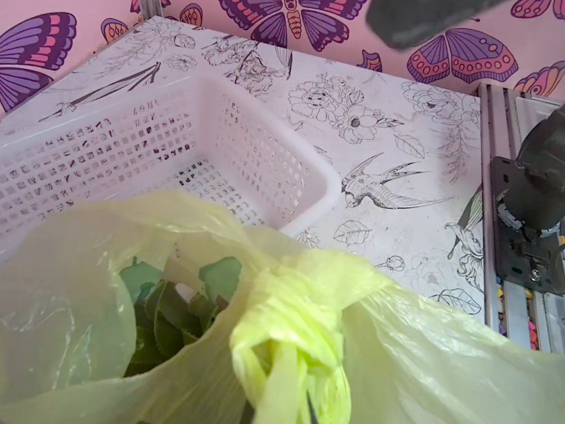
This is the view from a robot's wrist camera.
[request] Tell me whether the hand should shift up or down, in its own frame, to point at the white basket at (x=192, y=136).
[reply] Move down.
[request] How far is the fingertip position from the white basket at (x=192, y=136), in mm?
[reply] 430 mm in a straight line.
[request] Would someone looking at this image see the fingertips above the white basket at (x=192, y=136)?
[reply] No.
